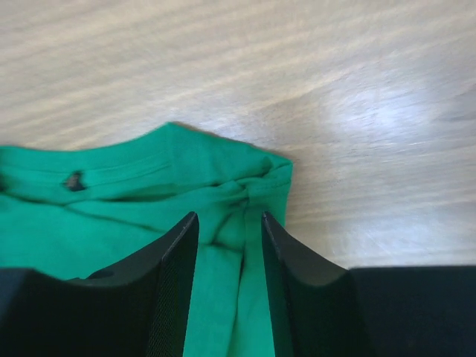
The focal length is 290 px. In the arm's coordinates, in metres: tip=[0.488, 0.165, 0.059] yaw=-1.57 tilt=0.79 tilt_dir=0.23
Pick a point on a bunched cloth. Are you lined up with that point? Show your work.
Bunched cloth: at (245, 194)
Where the gripper would land if it went straight down: (241, 207)
Error right in the image ≈ 0.004 m
Error up in the image ≈ 0.009 m
Image right, in the arm's axes = (cos(yaw), sin(yaw)) = (cos(-1.57), sin(-1.57)) = (0.001, -1.000)
Image up, in the arm's axes = (-sin(yaw), cos(yaw)) = (1.000, 0.001)
Move = error right * image right + error up * image up = 0.004 * (0.001, -1.000) + 0.009 * (1.000, 0.001) = (0.009, -0.004) m
Target = tip + move = (0.488, 0.165) + (0.009, -0.004) = (0.497, 0.161) m
Distance to move = sqrt(0.009^2 + (-0.004)^2) = 0.010 m
Lined up (within 0.02 m)? 0.010 < 0.02, so yes
